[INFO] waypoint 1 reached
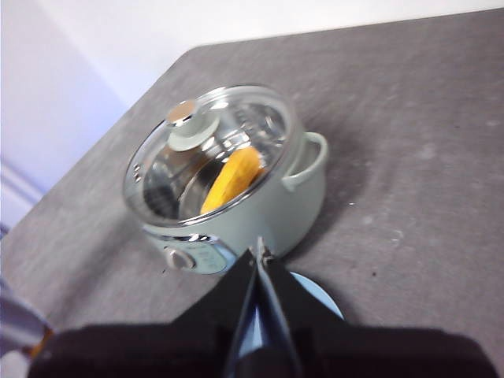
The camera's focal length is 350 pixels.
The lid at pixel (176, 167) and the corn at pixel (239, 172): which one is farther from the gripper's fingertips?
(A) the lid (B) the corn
(A)
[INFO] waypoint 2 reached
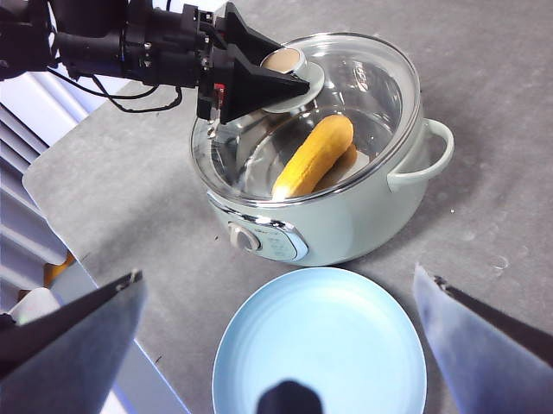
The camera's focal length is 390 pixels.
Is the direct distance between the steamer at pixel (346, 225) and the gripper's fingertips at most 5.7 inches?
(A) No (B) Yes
(A)
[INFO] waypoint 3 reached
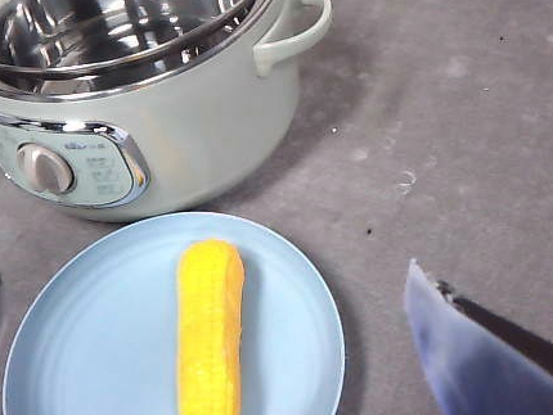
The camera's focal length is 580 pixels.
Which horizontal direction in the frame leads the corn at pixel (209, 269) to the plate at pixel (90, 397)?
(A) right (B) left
(B)
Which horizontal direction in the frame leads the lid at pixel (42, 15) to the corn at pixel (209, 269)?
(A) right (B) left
(A)
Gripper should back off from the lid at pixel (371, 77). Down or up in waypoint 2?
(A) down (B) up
(A)
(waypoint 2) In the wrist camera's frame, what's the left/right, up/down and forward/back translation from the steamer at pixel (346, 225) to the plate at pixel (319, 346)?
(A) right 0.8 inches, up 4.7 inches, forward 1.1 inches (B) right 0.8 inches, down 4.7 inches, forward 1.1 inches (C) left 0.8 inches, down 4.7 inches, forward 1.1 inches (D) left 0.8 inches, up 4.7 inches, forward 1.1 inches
(C)
